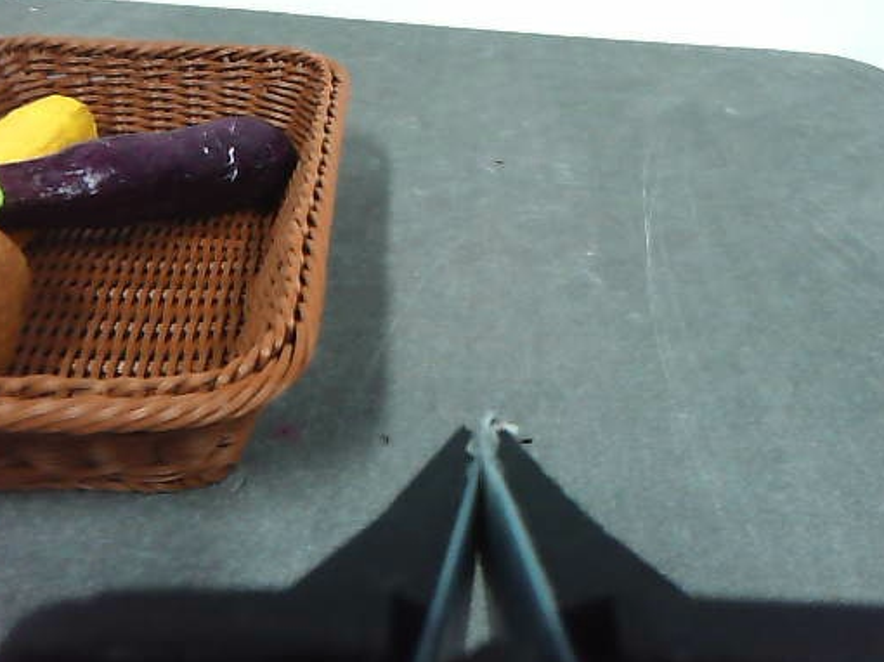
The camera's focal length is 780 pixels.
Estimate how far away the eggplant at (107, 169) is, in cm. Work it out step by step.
Real size ≈ 3.6 cm
Endpoints: (103, 138), (115, 224)
Size in pixels = √((115 − 103)² + (224 − 138)²) = 87 px
Distance from the camera = focal length × real size ÷ size in pixels = 780 × 3.6 ÷ 87 = 32.3 cm
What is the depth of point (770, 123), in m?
0.58
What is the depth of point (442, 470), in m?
0.11
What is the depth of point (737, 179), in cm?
49.4
